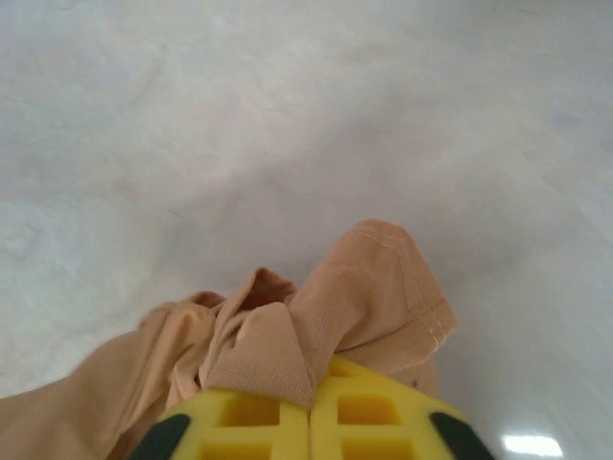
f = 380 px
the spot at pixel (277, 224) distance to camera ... 27.4 cm.
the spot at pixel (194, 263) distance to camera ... 31.0 cm.
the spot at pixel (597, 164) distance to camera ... 19.2 cm.
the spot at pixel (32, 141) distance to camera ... 38.5 cm.
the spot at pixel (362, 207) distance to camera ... 24.6 cm.
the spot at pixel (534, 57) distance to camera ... 19.8 cm.
